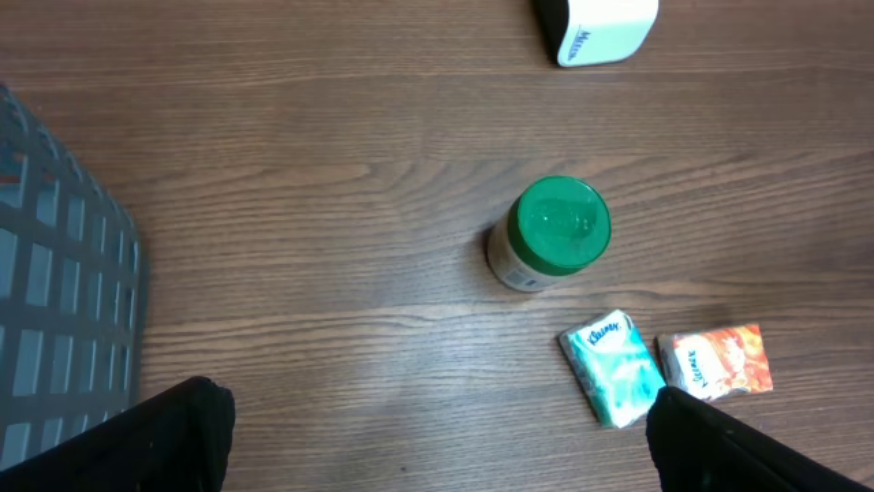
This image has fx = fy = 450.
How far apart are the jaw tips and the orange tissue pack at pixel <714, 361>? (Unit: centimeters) 32 cm from the fingertips.
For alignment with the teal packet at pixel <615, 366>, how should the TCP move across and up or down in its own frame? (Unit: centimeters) To line the gripper up with the teal packet at pixel <615, 366> in its own frame, it should move 13 cm to the right and 15 cm down.
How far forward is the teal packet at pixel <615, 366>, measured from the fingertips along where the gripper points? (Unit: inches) Close to 7 in.
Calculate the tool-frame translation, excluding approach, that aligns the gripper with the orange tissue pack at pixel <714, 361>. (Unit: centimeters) Move 21 cm to the right and 15 cm down.
